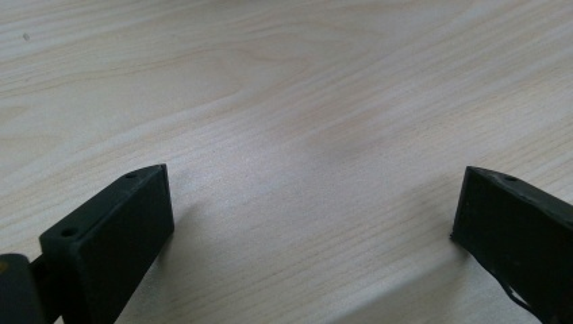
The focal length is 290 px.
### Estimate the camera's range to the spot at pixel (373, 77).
Around 12.9cm.

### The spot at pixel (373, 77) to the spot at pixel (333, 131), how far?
Just about 3.4cm.

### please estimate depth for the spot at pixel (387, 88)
It's 12.6cm away.

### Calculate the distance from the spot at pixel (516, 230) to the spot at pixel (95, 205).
Roughly 9.6cm in a straight line.

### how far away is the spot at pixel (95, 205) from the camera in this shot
Its depth is about 6.5cm.

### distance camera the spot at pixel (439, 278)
The depth is 9.2cm.

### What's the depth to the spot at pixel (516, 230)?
It's roughly 6.7cm from the lens.

